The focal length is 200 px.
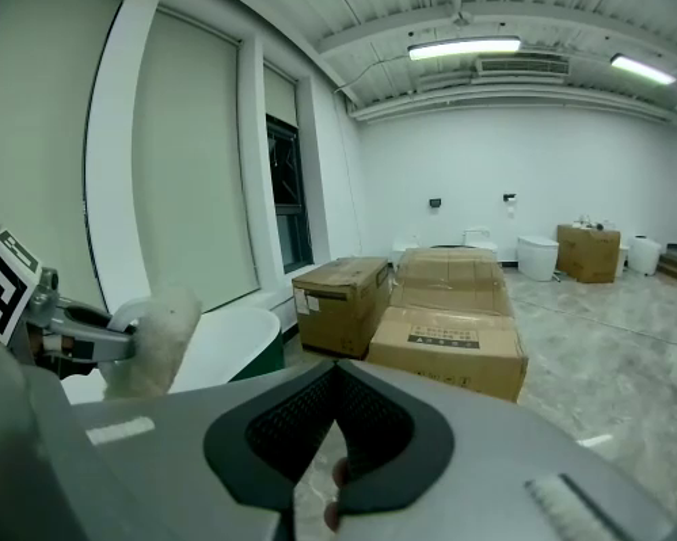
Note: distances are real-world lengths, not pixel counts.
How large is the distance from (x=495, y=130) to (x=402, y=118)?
135.6cm

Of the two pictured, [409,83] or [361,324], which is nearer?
[361,324]

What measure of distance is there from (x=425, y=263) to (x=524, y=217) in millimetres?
2539

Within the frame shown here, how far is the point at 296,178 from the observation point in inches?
79.46

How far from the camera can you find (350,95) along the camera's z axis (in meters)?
2.271

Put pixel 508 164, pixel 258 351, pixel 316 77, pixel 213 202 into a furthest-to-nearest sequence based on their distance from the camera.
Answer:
pixel 508 164
pixel 316 77
pixel 213 202
pixel 258 351

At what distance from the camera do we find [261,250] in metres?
1.413

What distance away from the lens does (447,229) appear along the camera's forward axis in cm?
273.9

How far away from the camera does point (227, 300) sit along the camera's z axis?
126.1 cm

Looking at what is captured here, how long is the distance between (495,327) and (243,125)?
188.2 cm

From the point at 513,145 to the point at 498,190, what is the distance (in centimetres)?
68.3

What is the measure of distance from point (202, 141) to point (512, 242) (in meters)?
3.596

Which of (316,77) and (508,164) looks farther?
(508,164)

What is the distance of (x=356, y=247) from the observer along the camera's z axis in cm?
269.5

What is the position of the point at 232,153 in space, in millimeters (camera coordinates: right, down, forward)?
(-744, -816, 1226)

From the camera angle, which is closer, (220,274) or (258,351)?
(258,351)

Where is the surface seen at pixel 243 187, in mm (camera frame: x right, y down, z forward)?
(-684, -593, 1336)

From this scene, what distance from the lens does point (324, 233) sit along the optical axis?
6.826 ft

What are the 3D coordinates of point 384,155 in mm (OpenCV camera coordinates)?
(700, -1739, 2810)

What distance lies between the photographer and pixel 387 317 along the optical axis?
34.14 inches

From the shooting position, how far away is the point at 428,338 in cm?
68.8

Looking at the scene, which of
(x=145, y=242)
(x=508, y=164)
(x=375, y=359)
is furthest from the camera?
(x=508, y=164)

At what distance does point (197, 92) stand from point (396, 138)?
2.647 metres
